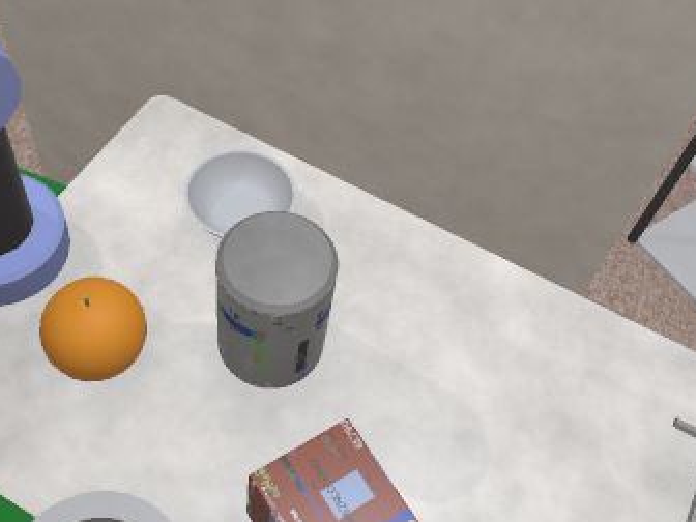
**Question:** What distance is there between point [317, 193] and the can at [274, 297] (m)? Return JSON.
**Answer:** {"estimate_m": 0.198}

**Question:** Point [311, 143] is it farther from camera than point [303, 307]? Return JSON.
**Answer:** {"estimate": true}

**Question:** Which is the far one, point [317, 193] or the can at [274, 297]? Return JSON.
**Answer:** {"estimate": "point [317, 193]"}

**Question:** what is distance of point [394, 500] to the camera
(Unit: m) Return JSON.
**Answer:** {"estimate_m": 0.498}

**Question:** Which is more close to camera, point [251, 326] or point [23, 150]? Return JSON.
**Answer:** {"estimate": "point [251, 326]"}

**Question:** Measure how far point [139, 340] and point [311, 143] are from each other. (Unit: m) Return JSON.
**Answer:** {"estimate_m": 0.545}

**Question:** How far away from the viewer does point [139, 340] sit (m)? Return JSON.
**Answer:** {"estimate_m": 0.566}

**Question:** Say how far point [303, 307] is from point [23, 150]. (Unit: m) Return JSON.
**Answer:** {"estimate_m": 1.341}

